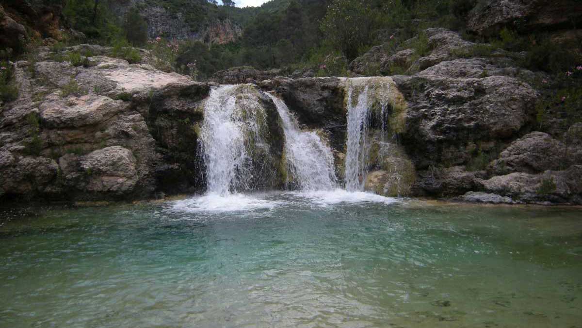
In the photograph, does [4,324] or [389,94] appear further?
[389,94]

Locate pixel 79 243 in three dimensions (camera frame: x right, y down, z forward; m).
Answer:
(-3.72, 1.40, 6.50)

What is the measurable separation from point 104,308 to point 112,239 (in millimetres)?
2882

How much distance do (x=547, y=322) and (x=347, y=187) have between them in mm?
8424

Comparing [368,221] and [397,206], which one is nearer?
[368,221]

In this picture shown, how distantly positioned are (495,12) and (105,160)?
15717 millimetres

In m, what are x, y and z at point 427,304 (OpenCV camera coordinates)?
(1.50, 1.54, 4.06)

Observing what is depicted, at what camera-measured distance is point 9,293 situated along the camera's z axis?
4.51 metres

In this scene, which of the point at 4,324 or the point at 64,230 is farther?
the point at 64,230

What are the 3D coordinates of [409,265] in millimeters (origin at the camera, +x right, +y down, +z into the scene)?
(1702, 1454, 5312)

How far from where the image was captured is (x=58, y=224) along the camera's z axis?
314 inches

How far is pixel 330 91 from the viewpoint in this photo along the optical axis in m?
12.9

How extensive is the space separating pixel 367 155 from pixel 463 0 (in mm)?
11054

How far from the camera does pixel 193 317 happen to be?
3.85 meters

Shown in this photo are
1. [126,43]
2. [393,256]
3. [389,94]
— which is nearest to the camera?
[393,256]

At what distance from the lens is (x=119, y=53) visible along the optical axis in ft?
45.0

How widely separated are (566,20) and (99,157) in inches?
653

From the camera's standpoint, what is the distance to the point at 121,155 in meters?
10.4

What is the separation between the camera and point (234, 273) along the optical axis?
16.7ft

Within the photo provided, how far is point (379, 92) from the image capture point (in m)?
12.3

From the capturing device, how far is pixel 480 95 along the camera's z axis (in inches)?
446

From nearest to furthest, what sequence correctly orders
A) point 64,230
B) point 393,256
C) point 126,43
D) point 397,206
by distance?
point 393,256 → point 64,230 → point 397,206 → point 126,43

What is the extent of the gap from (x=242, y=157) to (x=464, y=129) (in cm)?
685
